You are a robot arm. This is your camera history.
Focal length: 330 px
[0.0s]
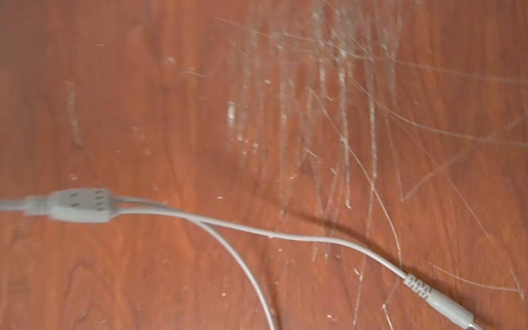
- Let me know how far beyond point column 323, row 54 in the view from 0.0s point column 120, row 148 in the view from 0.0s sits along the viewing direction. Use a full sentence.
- Seen from the camera, point column 120, row 148 in the view from 0.0s lies further off than point column 323, row 54 in the view from 0.0s by about 4.5 cm.
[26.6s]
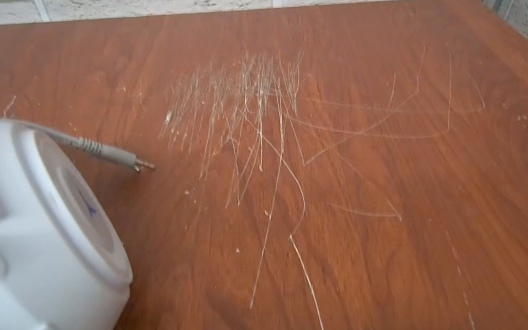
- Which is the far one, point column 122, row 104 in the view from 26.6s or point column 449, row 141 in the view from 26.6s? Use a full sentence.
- Between point column 122, row 104 in the view from 26.6s and point column 449, row 141 in the view from 26.6s, the one lying at greater depth is point column 122, row 104 in the view from 26.6s.
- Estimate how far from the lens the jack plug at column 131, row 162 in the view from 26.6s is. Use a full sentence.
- Seen from the camera, the jack plug at column 131, row 162 in the view from 26.6s lies at a depth of 22.1 cm.
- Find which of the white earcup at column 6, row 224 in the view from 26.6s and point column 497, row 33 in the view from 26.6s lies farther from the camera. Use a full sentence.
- Of the pair the white earcup at column 6, row 224 in the view from 26.6s and point column 497, row 33 in the view from 26.6s, the one farther out is point column 497, row 33 in the view from 26.6s.
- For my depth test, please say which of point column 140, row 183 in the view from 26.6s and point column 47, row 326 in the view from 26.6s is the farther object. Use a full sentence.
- Given point column 140, row 183 in the view from 26.6s and point column 47, row 326 in the view from 26.6s, the farther one from the lens is point column 140, row 183 in the view from 26.6s.
